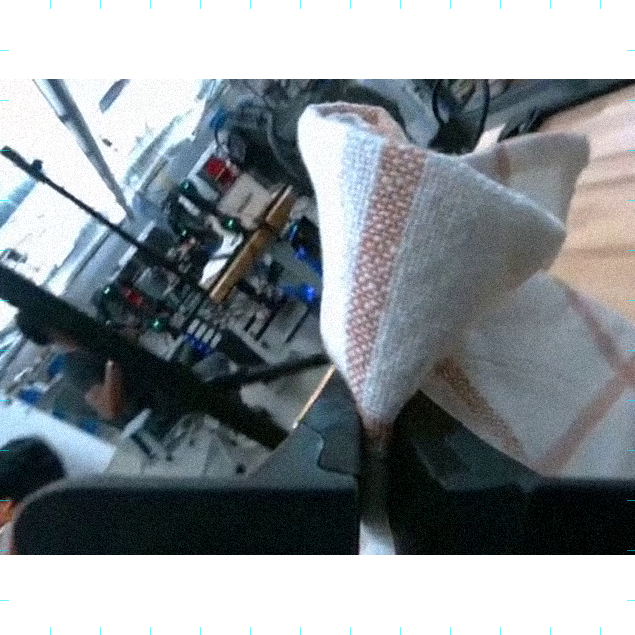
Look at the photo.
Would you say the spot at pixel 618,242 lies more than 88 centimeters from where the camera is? No.
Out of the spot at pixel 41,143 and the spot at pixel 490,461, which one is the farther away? The spot at pixel 41,143.
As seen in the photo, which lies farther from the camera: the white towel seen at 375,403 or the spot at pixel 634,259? The spot at pixel 634,259.
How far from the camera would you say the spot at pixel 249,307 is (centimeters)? 302.0 centimeters.
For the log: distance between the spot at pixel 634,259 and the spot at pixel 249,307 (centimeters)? 270.2 centimeters.
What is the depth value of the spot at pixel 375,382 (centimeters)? 8.5 centimeters.
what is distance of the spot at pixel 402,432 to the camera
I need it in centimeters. 7.7 centimeters.
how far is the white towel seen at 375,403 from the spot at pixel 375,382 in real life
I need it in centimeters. 0.5 centimeters.
